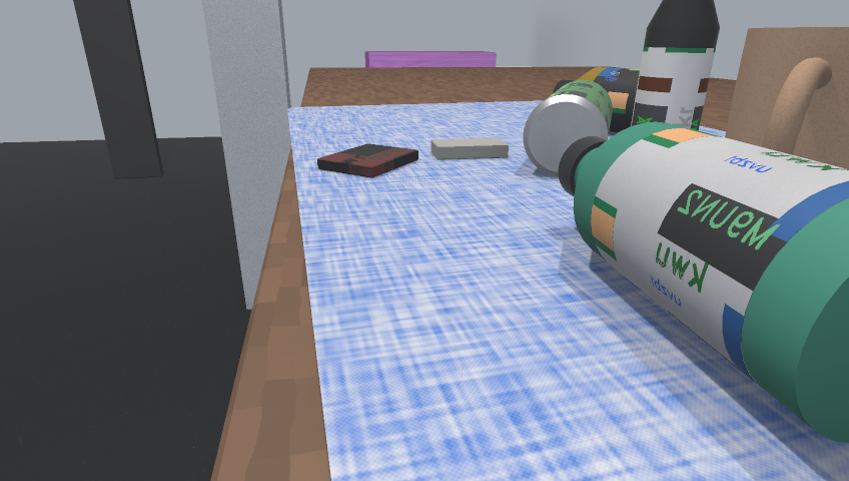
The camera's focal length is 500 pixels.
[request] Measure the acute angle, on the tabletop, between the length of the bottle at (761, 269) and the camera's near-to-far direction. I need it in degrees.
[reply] 10
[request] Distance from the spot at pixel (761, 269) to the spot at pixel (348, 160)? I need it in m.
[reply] 0.266
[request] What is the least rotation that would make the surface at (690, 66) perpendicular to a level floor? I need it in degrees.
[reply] 0
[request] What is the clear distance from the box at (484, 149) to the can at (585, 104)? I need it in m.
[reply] 0.020
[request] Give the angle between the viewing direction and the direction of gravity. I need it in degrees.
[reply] 68
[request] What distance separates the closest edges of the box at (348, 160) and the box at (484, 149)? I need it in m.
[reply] 0.014
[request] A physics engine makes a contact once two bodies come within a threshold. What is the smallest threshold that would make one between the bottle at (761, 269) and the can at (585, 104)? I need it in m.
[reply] 0.078
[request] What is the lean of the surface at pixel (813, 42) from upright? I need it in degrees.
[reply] 0
